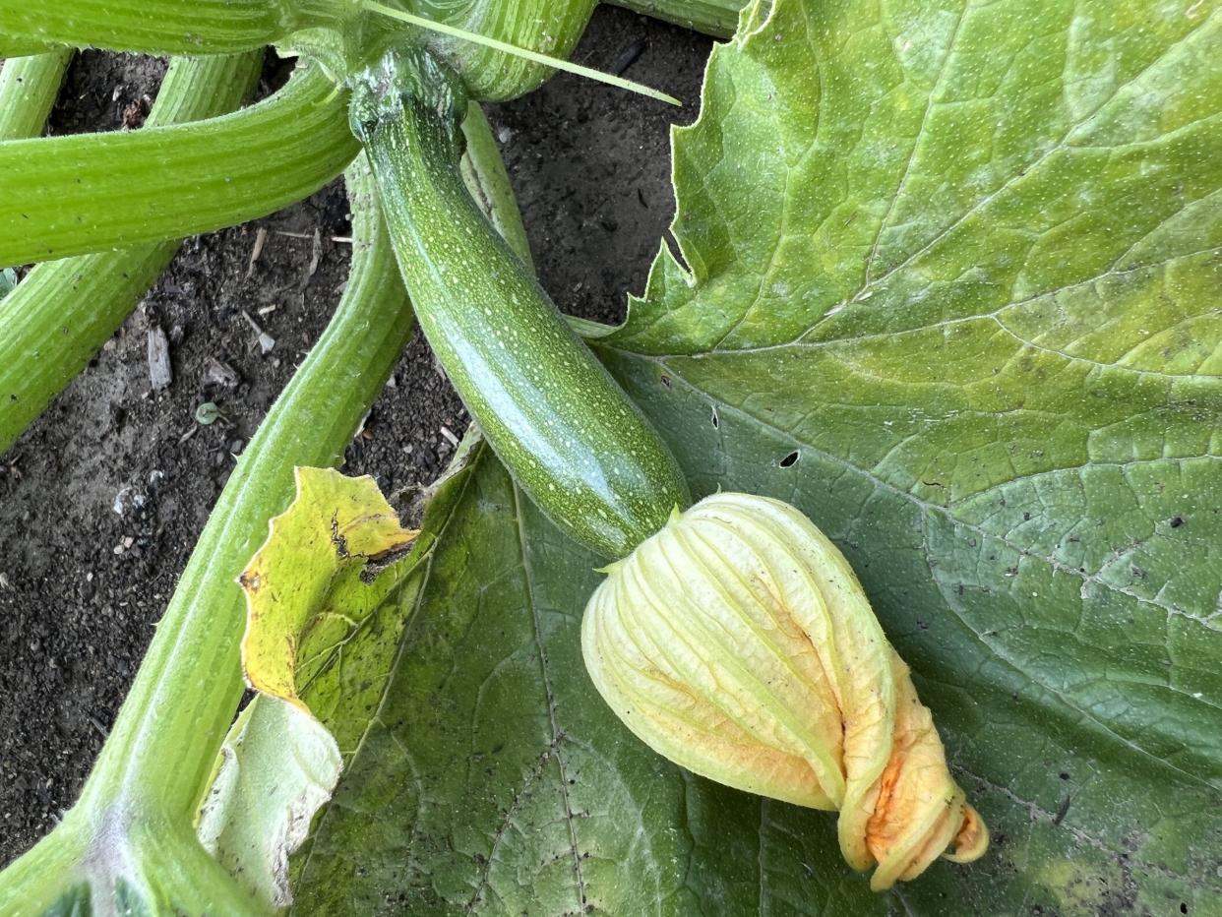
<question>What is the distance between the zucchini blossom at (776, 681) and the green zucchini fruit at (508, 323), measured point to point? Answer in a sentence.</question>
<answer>The actual distance between the zucchini blossom at (776, 681) and the green zucchini fruit at (508, 323) is close to 111 mm.</answer>
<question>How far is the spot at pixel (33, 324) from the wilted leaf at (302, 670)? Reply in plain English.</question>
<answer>Straight-line distance, the spot at pixel (33, 324) to the wilted leaf at (302, 670): 138 mm.</answer>
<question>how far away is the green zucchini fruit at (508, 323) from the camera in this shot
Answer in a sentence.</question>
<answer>The photo places the green zucchini fruit at (508, 323) at a depth of 401 mm.</answer>
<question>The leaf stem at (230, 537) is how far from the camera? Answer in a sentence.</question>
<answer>From the viewpoint of this photo, the leaf stem at (230, 537) is 405 mm away.</answer>
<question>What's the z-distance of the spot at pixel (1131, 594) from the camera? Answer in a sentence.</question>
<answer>The spot at pixel (1131, 594) is at a depth of 394 mm.</answer>
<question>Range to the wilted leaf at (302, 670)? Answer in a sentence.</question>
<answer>The distance from the camera to the wilted leaf at (302, 670) is 402 mm.</answer>
